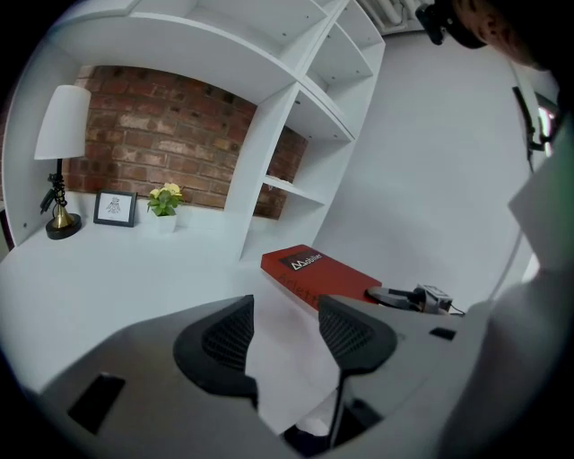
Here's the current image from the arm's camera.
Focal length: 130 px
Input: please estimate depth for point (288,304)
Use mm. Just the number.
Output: 310
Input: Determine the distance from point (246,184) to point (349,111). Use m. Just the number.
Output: 0.481
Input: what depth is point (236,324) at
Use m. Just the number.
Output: 0.069
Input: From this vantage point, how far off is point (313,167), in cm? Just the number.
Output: 52.2
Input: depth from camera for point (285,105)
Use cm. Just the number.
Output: 24.1
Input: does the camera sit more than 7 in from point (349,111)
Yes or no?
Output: yes
